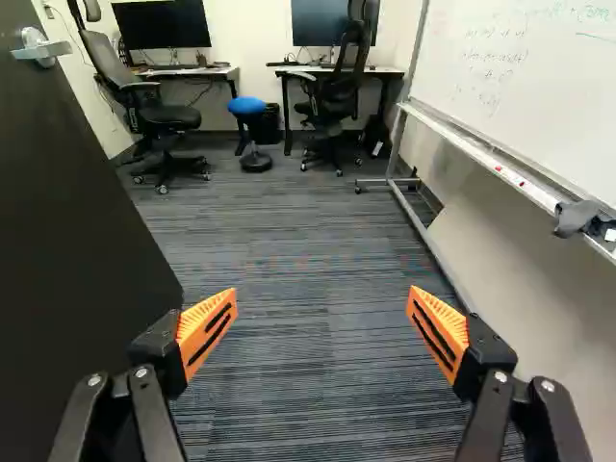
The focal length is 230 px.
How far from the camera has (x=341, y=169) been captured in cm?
221.8

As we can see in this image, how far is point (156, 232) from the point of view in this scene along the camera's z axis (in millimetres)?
1560

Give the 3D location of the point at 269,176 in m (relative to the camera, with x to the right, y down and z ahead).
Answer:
(-0.449, -0.617, 2.207)

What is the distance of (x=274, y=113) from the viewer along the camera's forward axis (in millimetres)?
2688

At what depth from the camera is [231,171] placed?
2.282m

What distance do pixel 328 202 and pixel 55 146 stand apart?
154.9cm

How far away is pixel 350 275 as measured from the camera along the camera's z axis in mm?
1299

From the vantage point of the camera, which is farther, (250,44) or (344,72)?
(250,44)

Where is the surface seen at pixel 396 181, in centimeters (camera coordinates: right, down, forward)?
(68.0, -50.6, 195.1)

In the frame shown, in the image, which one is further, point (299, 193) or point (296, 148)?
point (296, 148)

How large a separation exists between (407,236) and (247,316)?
111.9 cm

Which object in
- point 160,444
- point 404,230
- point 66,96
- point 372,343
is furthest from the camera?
point 404,230

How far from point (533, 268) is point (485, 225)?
0.961 ft

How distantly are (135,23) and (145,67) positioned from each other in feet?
1.160

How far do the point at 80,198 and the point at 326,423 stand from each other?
3.252ft

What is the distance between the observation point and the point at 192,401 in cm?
84.4

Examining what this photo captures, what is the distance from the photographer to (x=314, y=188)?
80.38 inches

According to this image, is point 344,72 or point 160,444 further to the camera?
point 344,72

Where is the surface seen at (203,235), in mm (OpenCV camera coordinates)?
(-756, -38, 1549)

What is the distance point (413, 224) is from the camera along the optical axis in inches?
65.00

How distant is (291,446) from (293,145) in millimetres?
2794

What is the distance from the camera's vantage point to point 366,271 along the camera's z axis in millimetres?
1321

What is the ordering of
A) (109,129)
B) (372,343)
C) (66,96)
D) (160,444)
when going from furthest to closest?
(109,129)
(372,343)
(66,96)
(160,444)
